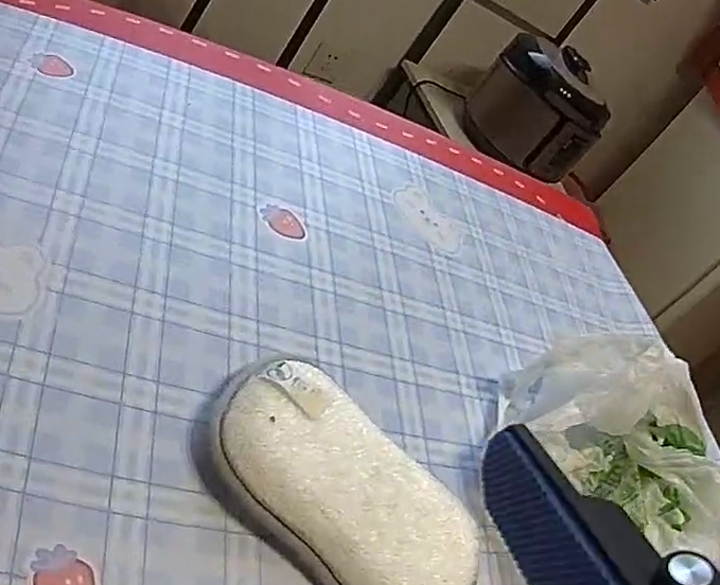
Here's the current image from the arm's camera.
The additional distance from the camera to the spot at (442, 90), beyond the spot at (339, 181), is 102 cm.
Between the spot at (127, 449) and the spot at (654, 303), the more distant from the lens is the spot at (654, 303).
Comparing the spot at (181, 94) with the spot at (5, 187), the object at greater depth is the spot at (181, 94).
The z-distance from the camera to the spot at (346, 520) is 28 cm.
